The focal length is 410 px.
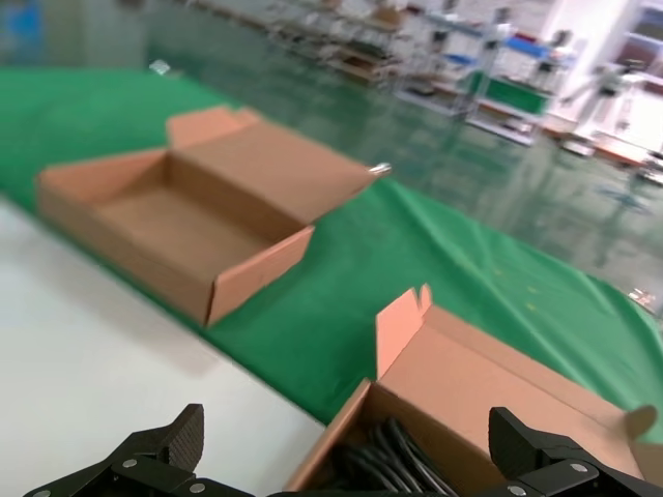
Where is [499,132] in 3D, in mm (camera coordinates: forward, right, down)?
(4731, 1946, -1395)

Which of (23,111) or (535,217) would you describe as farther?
(535,217)

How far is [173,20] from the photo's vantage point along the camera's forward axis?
468.0 cm

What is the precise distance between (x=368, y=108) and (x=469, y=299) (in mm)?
3940

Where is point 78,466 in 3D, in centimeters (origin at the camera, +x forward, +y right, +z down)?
(26.6, -17.0, 14.3)

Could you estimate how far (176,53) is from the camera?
3.861 metres

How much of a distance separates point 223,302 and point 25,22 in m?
4.113

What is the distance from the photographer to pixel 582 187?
3928mm

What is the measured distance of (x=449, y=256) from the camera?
63.8cm

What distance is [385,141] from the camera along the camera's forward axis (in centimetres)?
352.9

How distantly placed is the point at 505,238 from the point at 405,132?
3.382 metres

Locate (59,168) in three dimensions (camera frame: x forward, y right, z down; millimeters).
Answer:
(423, -289, -87)

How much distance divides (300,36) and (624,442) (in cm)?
543.3

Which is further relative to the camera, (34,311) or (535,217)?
(535,217)

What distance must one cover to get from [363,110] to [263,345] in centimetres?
402.9

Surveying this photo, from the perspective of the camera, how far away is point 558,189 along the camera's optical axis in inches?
146.16

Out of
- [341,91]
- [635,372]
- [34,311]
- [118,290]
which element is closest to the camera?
[34,311]

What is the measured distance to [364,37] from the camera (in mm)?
4764

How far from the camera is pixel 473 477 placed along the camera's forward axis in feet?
0.998

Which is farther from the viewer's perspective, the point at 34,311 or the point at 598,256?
the point at 598,256

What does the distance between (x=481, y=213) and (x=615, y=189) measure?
2437 millimetres

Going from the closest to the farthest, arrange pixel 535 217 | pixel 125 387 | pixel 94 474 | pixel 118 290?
pixel 94 474, pixel 125 387, pixel 118 290, pixel 535 217

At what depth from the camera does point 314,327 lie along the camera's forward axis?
432mm
